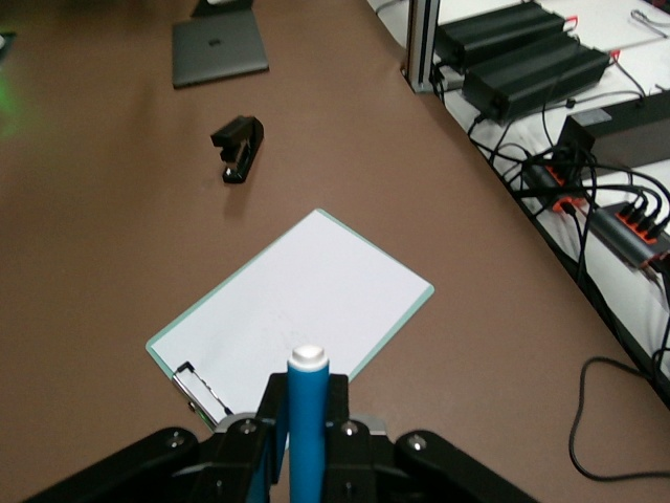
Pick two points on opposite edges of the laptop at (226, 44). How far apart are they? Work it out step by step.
Actual size ≈ 20.6 cm
Edges: (173, 56), (259, 38)
Apparent size = √((259 − 173)² + (56 − 38)²) = 88 px
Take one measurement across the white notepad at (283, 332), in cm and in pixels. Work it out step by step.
Actual size ≈ 29.7 cm
Edges: (198, 400), (384, 253)
Apparent size = √((384 − 198)² + (400 − 253)²) = 237 px
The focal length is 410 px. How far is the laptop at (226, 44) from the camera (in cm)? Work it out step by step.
Distance = focal length × actual size / apparent size = 410 × 20.6 / 88 = 96.0 cm
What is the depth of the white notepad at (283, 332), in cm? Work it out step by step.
Distance = focal length × actual size / apparent size = 410 × 29.7 / 237 = 51.4 cm
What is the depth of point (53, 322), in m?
0.536
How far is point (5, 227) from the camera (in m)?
0.651
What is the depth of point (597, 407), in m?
0.426
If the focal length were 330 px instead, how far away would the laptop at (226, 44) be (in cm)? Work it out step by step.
Distance = focal length × actual size / apparent size = 330 × 20.6 / 88 = 77.3 cm
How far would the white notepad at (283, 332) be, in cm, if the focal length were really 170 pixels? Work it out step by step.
Distance = focal length × actual size / apparent size = 170 × 29.7 / 237 = 21.3 cm
